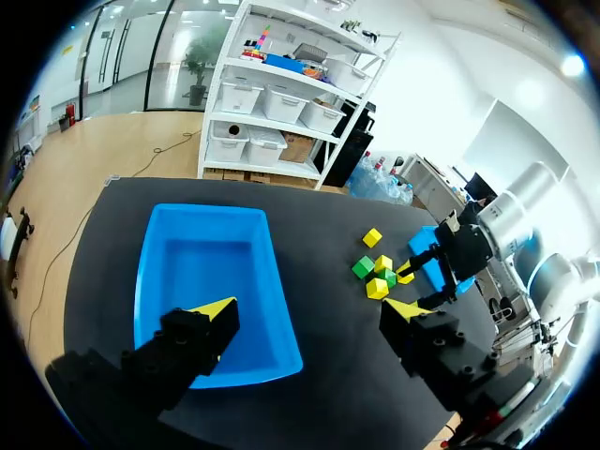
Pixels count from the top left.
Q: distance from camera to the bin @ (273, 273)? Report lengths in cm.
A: 23.3 centimeters from the camera.
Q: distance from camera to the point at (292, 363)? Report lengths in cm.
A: 17.1 centimeters from the camera.
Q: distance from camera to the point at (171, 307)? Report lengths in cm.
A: 19.9 centimeters from the camera.
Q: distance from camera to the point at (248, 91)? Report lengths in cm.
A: 105.0 centimeters from the camera.
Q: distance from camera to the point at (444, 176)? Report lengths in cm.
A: 224.0 centimeters from the camera.
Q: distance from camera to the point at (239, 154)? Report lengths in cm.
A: 139.5 centimeters from the camera.
